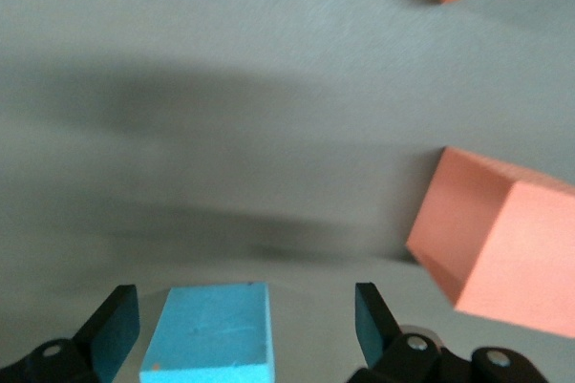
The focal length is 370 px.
In the tool frame, the blue block @ (213, 332) is offset from the fingertips by 0.019 meters left, 0.035 meters down and 0.022 meters forward.
To land the fingertips on the orange cube @ (493, 235), translate the gripper 0.101 meters right, 0.029 meters up and 0.012 meters back.
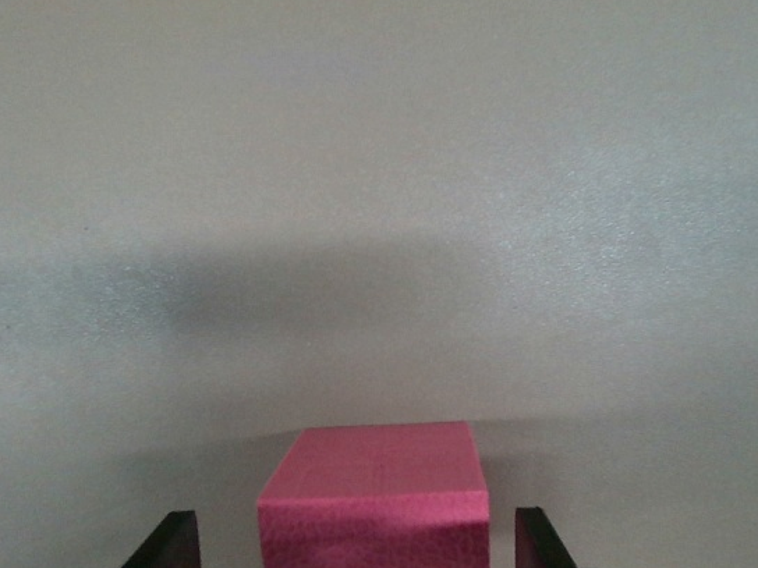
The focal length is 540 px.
In the tool frame, the deep pink-red block @ (372, 513) is offset from the fingertips by 0.005 meters right, 0.015 meters up and 0.027 meters back.
